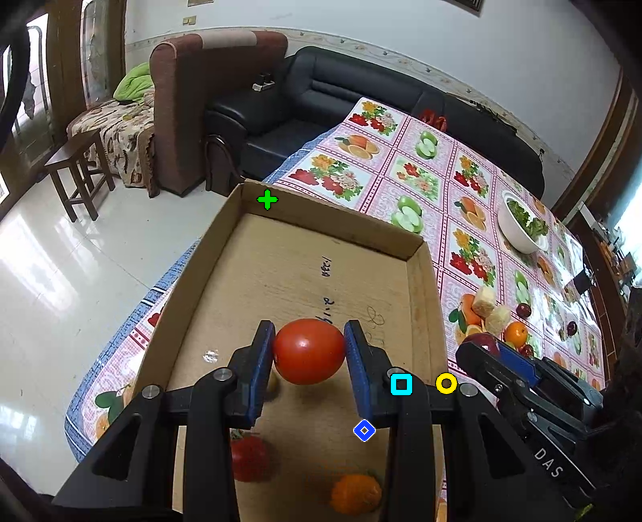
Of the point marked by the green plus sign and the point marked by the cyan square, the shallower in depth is the point marked by the cyan square.
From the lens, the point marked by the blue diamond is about 153 millimetres away.
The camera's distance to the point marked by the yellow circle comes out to 154 millimetres.
